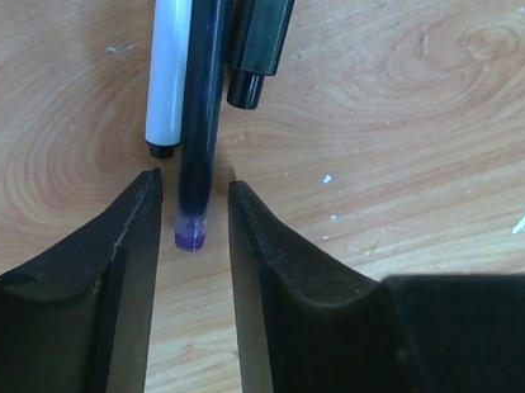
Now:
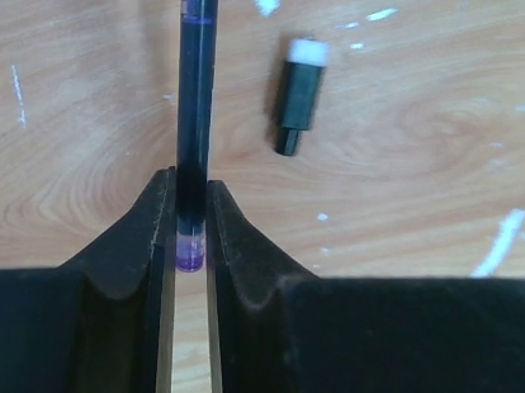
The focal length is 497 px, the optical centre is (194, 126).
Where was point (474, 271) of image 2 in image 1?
[518, 224]
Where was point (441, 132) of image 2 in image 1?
[473, 58]
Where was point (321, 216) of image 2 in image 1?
[326, 177]
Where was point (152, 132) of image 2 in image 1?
[100, 97]
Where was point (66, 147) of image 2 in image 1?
out of view
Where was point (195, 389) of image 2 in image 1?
[193, 386]
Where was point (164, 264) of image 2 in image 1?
on the gripper
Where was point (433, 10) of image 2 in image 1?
out of view
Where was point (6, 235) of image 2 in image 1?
out of view
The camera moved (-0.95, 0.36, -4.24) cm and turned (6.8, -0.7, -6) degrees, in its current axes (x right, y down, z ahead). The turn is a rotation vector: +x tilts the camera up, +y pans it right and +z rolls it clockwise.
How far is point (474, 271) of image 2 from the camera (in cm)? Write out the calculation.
Same point in image 1: (518, 224)
Lens distortion: small
Corrected for the turn = (518, 224) rotated by (-6.8, 0.7, 6) degrees = (523, 324)
Disparity in y = 324 - 271 = 53 px
Pixels from centre = 324 - 126 = 198 px
Depth = (focal length * move down - pixels from centre * move ahead) / disparity = (497 * 0.36 - 198 * (-4.24)) / 53 = (178.92 - (-839.52)) / 53 = 1018.44 / 53 = 19.2 cm
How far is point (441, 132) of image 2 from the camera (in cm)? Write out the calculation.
Same point in image 1: (473, 58)
Lens distortion: small
Corrected for the turn = (473, 58) rotated by (-6.8, 0.7, 6) degrees = (482, 147)
Disparity in x = 482 - 441 = 41 px
Pixels from centre = 482 - 194 = 288 px
Depth = (focal length * move right - pixels from centre * move ahead) / disparity = (497 * (-0.95) - 288 * (-4.24)) / 41 = (-472.15 - (-1221.12)) / 41 = 748.97 / 41 = 18.3 cm
